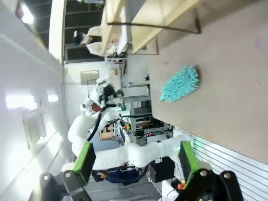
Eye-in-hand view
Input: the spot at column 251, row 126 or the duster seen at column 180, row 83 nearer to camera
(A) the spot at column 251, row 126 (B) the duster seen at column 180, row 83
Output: (A)
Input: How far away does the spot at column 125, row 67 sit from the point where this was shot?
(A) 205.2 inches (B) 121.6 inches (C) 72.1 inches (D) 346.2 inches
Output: (A)
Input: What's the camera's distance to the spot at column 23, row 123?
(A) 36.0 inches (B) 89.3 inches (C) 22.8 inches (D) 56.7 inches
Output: (B)
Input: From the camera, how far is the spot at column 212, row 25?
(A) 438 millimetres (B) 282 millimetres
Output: (A)
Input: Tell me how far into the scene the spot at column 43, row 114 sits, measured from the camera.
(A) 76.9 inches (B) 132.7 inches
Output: (B)
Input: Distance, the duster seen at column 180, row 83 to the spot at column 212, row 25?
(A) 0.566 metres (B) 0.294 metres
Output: (B)
